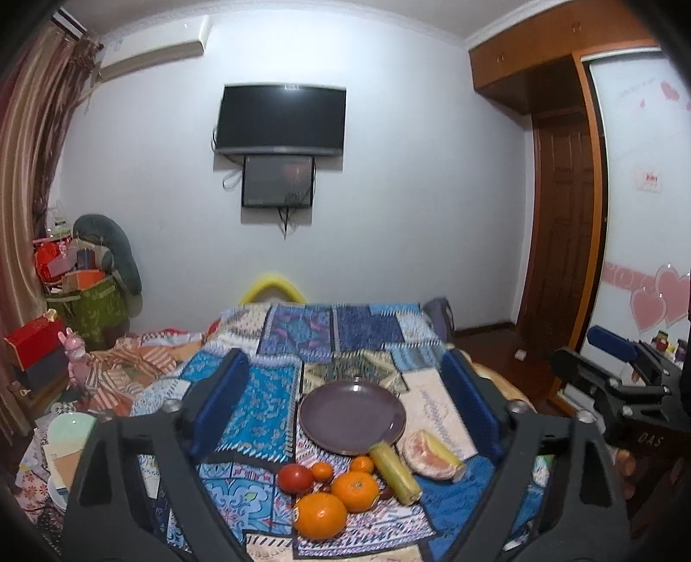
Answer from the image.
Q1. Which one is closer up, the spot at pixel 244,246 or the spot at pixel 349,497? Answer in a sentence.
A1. In the depth comparison of the spot at pixel 244,246 and the spot at pixel 349,497, the closer one is the spot at pixel 349,497.

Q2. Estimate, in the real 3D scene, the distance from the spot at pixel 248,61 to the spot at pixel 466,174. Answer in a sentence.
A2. The direct distance between the spot at pixel 248,61 and the spot at pixel 466,174 works out to 1.65 m.

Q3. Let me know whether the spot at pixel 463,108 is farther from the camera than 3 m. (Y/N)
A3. N

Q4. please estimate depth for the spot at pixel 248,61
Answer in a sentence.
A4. Along the camera's viewing axis, the spot at pixel 248,61 is 1.13 m out.

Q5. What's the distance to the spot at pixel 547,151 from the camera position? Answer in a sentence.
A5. The depth of the spot at pixel 547,151 is 1.54 m.

